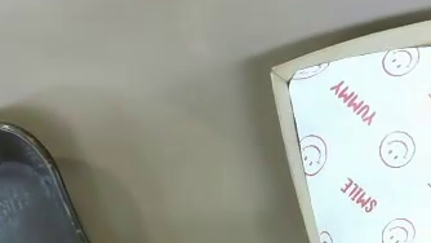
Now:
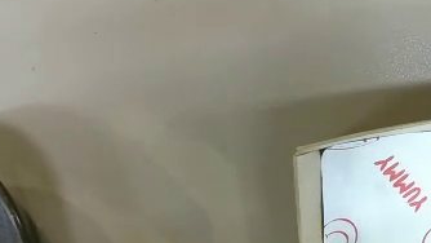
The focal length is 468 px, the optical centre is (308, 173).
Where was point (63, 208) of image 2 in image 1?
[88, 170]
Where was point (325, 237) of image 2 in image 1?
[302, 150]
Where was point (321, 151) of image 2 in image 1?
[288, 81]
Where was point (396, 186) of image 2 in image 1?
[350, 106]
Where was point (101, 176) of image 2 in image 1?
[119, 136]
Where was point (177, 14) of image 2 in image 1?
[168, 1]
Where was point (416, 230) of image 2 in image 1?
[372, 141]
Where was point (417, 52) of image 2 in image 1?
[347, 4]
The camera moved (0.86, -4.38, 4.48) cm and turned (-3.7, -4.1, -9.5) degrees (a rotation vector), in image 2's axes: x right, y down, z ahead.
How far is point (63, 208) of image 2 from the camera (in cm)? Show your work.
In image 1: (88, 170)
Lens distortion: too large to triangulate
Depth ~ 16.2 cm
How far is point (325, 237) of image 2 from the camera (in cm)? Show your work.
In image 1: (302, 150)
Lens distortion: small
Corrected for the turn = (302, 150) rotated by (3.7, 4.1, 9.5) degrees = (342, 122)
Shift in y = 122 - 237 = -115 px
Pixels from centre = 122 - 173 = -51 px
Depth = (focal length * move down - pixels from centre * move ahead) / shift = (468 * (-4.38) - (-51) * 4.48) / (-115) = (-2049.84 - (-228.48)) / (-115) = -1821.36 / (-115) = 15.8 cm
